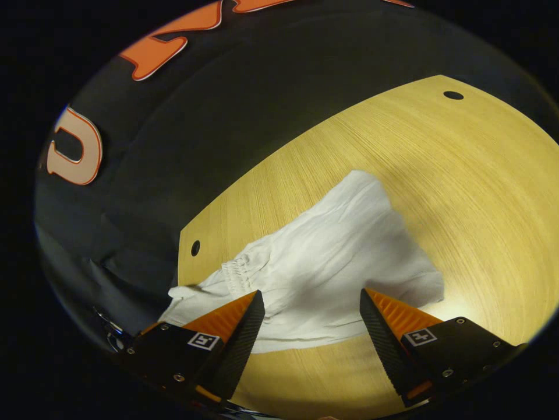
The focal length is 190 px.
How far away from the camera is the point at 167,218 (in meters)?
0.582

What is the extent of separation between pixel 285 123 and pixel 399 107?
0.279 metres

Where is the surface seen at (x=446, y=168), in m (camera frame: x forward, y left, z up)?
(0.190, -0.248, 0.075)

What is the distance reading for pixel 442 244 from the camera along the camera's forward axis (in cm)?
16.2

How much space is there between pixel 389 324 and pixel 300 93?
1.487 feet

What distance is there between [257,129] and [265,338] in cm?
47.9

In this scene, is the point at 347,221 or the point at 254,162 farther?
the point at 254,162

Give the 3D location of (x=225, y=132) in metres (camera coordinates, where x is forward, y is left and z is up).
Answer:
(0.386, 0.132, 0.203)

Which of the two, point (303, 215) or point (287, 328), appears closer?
point (287, 328)

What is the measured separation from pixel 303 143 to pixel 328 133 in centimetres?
7.0

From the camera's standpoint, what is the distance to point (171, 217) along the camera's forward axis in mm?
589

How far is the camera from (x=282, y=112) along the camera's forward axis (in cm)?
38.0

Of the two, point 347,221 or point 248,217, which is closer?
point 347,221

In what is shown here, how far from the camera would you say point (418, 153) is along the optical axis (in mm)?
232

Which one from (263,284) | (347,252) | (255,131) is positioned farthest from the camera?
(255,131)

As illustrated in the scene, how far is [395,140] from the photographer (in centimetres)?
27.4

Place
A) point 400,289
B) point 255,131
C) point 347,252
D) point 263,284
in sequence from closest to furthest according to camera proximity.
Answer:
point 400,289 → point 347,252 → point 263,284 → point 255,131

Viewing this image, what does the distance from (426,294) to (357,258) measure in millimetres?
96

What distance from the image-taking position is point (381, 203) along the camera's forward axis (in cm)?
19.6

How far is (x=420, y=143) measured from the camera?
235 mm

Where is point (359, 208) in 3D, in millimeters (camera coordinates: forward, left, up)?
(217, -99, 2)

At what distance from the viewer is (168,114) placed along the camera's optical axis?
291 mm

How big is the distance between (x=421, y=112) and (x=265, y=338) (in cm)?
56.4
